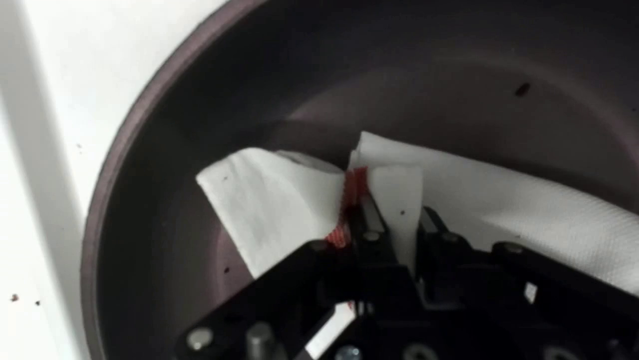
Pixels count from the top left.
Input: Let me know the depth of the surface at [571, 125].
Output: In camera coordinates, the surface at [571, 125] has a depth of 17.8 centimeters.
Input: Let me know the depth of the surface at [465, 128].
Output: In camera coordinates, the surface at [465, 128] has a depth of 17.9 centimeters.
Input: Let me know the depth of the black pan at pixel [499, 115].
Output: In camera coordinates, the black pan at pixel [499, 115] has a depth of 17.7 centimeters.
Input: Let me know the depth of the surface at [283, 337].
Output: In camera coordinates, the surface at [283, 337] has a depth of 9.3 centimeters.
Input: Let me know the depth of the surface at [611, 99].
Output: In camera coordinates, the surface at [611, 99] has a depth of 17.3 centimeters.
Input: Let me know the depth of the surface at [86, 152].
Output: In camera coordinates, the surface at [86, 152] has a depth of 19.5 centimeters.
